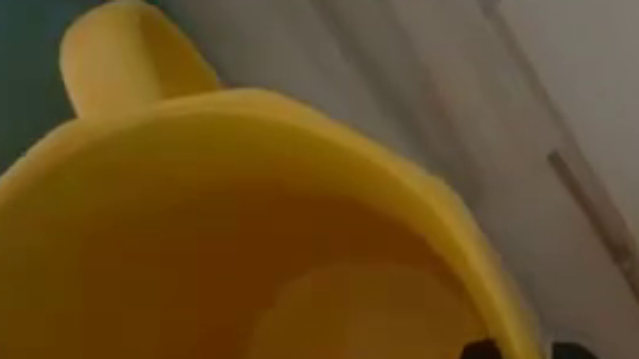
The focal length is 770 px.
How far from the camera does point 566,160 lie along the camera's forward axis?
0.230 metres

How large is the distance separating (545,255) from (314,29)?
0.316 feet

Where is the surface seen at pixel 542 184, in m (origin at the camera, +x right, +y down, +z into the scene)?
(0.070, 0.001, 0.234)

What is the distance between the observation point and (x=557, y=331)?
0.747 ft

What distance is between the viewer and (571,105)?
0.230 metres

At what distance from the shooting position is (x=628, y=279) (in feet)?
0.716

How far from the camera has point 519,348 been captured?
86 millimetres

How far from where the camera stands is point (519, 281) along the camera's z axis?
23.5 cm

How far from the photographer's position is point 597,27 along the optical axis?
22.8 centimetres

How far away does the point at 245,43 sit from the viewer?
235 millimetres

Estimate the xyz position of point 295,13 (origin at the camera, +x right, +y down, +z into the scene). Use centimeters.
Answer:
(-0.6, -4.7, 22.9)

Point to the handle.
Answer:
[131,46]

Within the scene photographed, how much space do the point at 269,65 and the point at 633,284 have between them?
0.125 m
